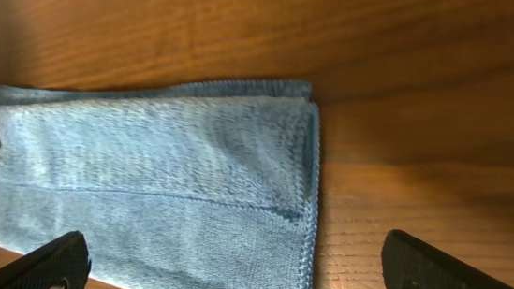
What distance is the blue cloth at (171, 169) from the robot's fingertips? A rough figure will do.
81 mm.
